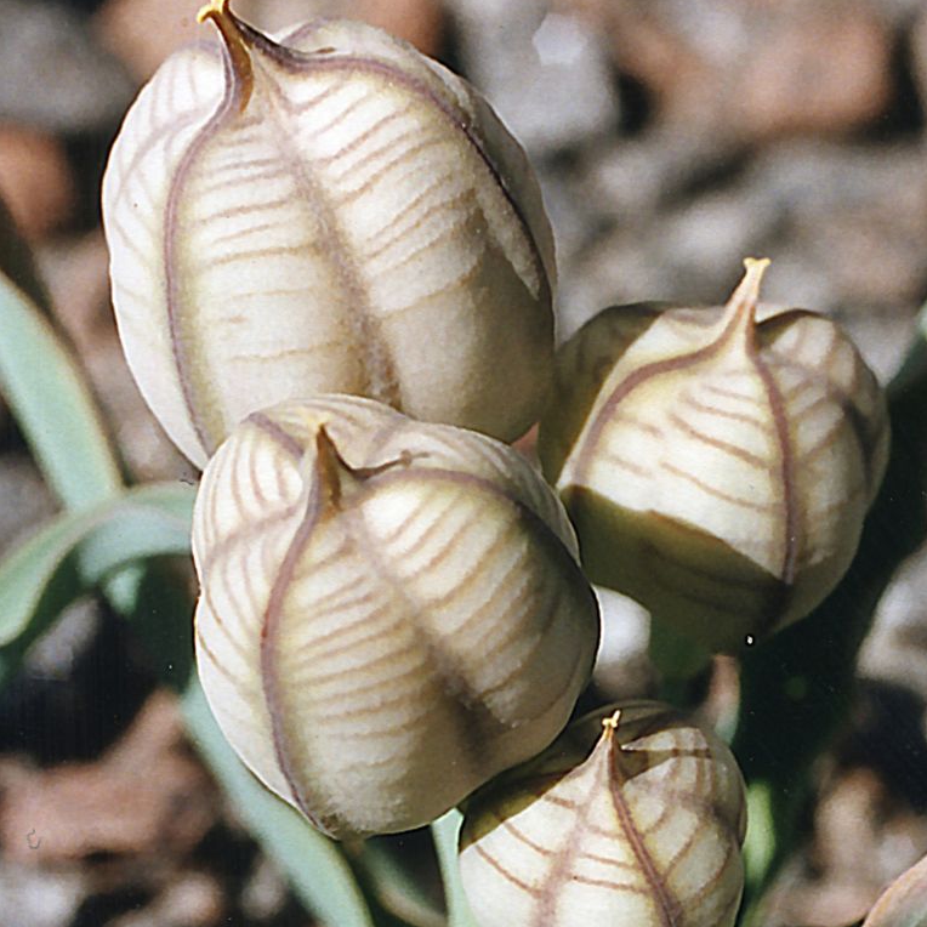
What's the flower bud at (324,238)'s width, in centimetres? -> About 2.4 cm
Between the flower bud at (324,238) and the pointed bud tip at (229,38), what's the distance, in centimetres? -> About 1.1 cm
